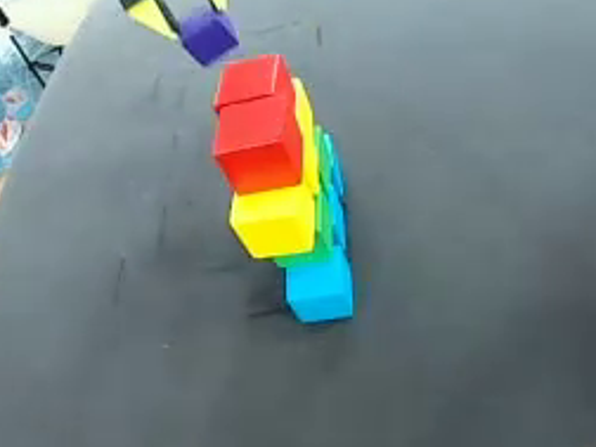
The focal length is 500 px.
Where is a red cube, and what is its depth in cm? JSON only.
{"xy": [261, 150], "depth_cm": 19.1}
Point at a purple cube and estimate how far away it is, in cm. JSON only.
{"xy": [206, 34], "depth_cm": 28.1}
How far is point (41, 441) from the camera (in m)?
0.268
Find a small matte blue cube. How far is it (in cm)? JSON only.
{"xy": [318, 292], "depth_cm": 25.6}
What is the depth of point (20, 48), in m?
1.276
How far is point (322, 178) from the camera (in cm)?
26.0
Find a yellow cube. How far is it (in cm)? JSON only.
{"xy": [270, 221], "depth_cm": 20.8}
